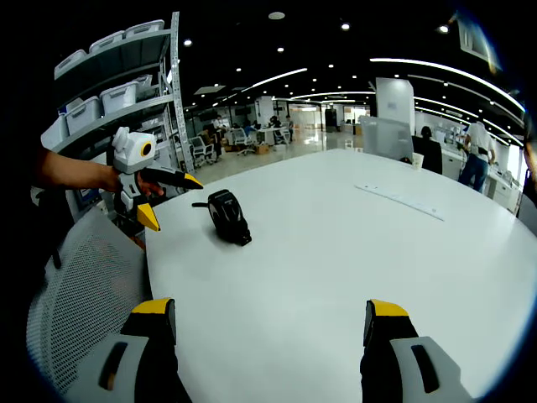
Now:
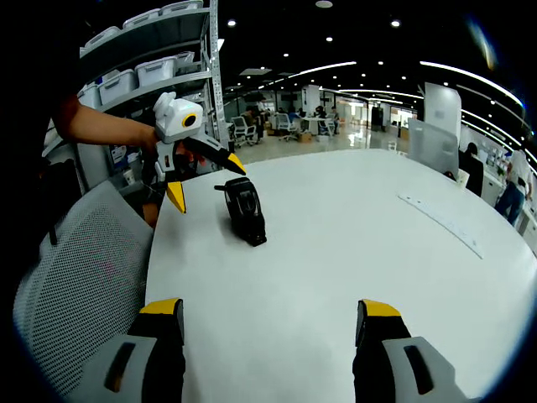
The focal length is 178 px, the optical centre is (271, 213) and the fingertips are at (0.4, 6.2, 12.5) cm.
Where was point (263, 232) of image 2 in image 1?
[248, 233]
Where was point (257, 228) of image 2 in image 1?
[242, 231]
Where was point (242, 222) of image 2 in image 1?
[228, 228]
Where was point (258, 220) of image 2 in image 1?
[242, 224]
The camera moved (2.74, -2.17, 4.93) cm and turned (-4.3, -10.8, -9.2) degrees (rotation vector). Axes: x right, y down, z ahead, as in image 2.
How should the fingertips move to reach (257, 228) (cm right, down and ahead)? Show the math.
Match in image 1: (242, 231)
Lens distortion: small
With the camera's turn undone = (242, 231) rotated by (4.3, 10.8, 9.2) degrees = (274, 215)
Shift in x = 274 - 257 = 17 px
Pixels from centre = 274 - 271 = 3 px
Depth = (focal length · move right - pixels from centre · move ahead) / shift = (178 · 2.74 - 3 · 4.93) / 17 = (487.72 - 14.79) / 17 = 472.93 / 17 = 27.8 cm
Right of the camera = (x - centre x) · depth / focal length = (257 - 271) · 27.8 / 178 = -2.2 cm
Down from the camera = (y - centre y) · depth / focal length = (228 - 213) · 27.8 / 178 = 2.3 cm
Offset = (right, down, depth) - fingertips = (-2.2, 2.3, 27.8) - (0.4, 6.2, 12.5) = (-2.6, -3.9, 15.3) cm
Would the fingertips close on that exact spot? no
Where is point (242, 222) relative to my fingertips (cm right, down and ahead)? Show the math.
Match in image 1: (228, 228)
Lens distortion: small
With the camera's turn undone = (228, 228) rotated by (4.3, 10.8, 9.2) degrees = (262, 210)
Shift in x = 262 - 242 = 20 px
Pixels from centre = 262 - 271 = -9 px
Depth = (focal length · move right - pixels from centre · move ahead) / shift = (178 · 2.74 - (-9) · 4.93) / 20 = (487.72 - (-44.37)) / 20 = 532.09 / 20 = 26.6 cm
Right of the camera = (x - centre x) · depth / focal length = (242 - 271) · 26.6 / 178 = -4.3 cm
Down from the camera = (y - centre y) · depth / focal length = (222 - 213) · 26.6 / 178 = 1.3 cm
Offset = (right, down, depth) - fingertips = (-4.3, 1.3, 26.6) - (0.4, 6.2, 12.5) = (-4.7, -4.9, 14.1) cm
Would the fingertips close on that exact spot? no
